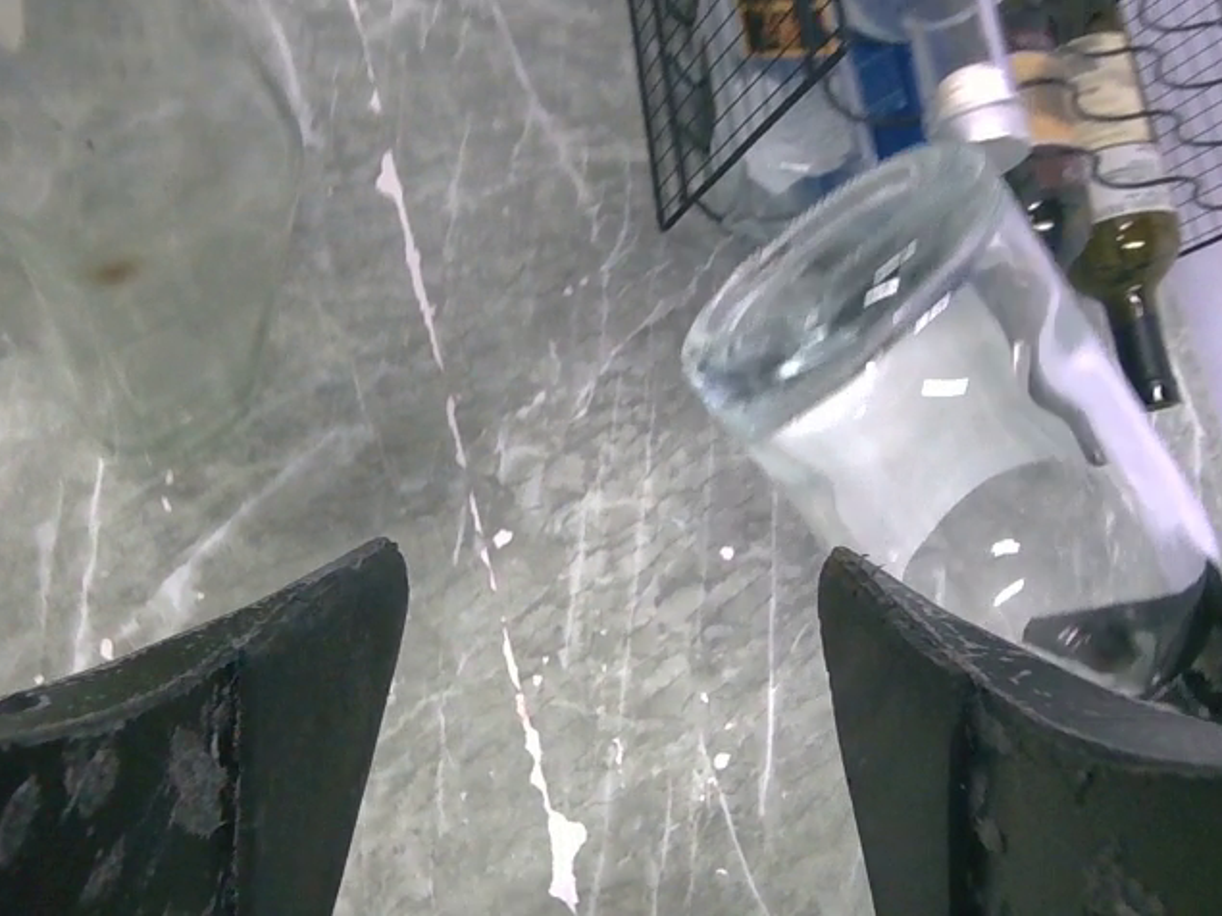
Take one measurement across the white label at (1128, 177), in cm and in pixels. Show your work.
Real size ≈ 4.4 cm
Edges: (1123, 144), (1134, 213)
Size in the image = sqrt((1134 - 1123)^2 + (213 - 144)^2) = 70 px
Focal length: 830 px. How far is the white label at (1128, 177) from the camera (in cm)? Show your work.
Distance = focal length * real size / size in the image = 830 * 4.4 / 70 = 52.2 cm
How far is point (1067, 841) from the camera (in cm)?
6.6
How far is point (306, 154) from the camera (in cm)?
34.6
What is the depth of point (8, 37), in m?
0.113
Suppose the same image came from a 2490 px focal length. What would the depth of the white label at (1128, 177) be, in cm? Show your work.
Distance = focal length * real size / size in the image = 2490 * 4.4 / 70 = 156.5 cm
